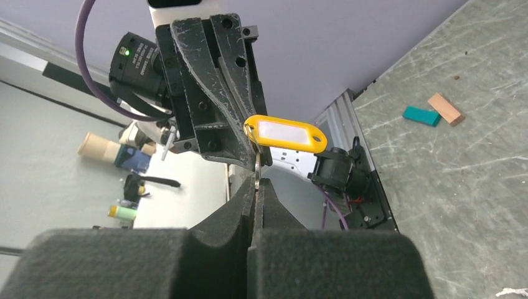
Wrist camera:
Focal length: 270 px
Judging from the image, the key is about five centimetres long.
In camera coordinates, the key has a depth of fifteen centimetres.
